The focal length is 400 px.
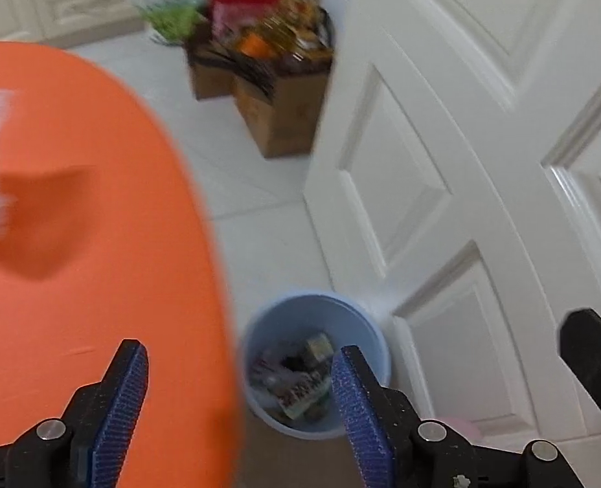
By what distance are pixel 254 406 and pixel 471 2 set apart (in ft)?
2.055

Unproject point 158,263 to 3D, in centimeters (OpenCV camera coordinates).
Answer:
(-6.8, 1.0, 18.9)

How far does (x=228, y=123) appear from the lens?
1236mm

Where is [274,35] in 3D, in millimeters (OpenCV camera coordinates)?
(-50, -543, 970)

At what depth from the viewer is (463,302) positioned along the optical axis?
20.81 inches

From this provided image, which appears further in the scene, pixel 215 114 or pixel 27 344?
pixel 215 114

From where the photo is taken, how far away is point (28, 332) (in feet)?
0.529

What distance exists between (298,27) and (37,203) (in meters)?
0.931

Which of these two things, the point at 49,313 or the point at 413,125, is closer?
the point at 49,313

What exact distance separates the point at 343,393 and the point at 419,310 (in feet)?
1.912

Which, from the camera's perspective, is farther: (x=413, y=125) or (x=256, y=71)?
(x=256, y=71)

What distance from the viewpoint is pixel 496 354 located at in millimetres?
462

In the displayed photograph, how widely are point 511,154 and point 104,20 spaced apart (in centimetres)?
153.7

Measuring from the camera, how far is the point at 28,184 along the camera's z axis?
0.199 m

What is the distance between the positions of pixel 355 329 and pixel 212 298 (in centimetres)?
58.9

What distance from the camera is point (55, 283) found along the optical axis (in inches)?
6.92

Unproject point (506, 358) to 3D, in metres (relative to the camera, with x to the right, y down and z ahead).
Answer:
(0.256, 0.135, 0.442)

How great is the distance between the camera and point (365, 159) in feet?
2.461

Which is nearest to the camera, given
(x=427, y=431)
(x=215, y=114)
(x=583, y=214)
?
(x=427, y=431)

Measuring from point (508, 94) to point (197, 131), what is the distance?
101.1 cm

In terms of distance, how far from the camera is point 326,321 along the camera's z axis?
0.789 metres

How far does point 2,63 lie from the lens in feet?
0.814

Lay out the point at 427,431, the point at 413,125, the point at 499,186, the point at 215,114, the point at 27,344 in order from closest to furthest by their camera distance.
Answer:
the point at 427,431
the point at 27,344
the point at 499,186
the point at 413,125
the point at 215,114
